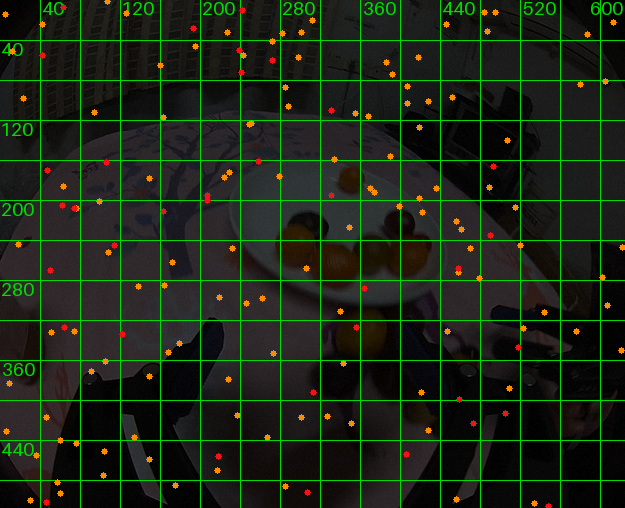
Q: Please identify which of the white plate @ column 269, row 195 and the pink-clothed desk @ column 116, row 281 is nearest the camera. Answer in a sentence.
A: The pink-clothed desk is closer to the camera.
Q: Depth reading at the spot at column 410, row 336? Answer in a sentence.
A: It's roughly 9.6 centimeters from the lens.
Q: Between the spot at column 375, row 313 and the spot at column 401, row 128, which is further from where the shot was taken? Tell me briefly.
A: The spot at column 401, row 128, by depth.
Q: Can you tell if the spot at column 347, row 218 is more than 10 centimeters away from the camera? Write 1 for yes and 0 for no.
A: 1
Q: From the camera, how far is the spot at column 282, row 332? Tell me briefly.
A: Estimated at 18.4 centimeters.
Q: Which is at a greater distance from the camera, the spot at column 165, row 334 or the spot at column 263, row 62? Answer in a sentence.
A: The farther one is the spot at column 263, row 62.
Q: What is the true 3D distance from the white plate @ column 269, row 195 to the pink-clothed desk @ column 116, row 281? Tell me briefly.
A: Straight line: 21.0 centimeters.
